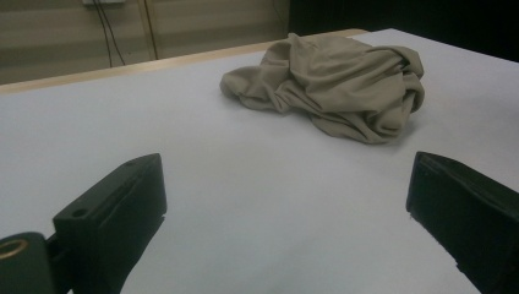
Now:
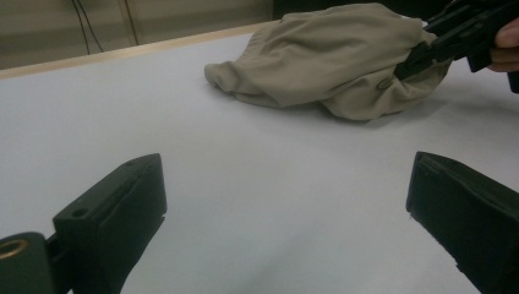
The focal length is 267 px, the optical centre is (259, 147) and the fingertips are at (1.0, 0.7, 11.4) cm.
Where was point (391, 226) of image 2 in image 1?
[394, 231]
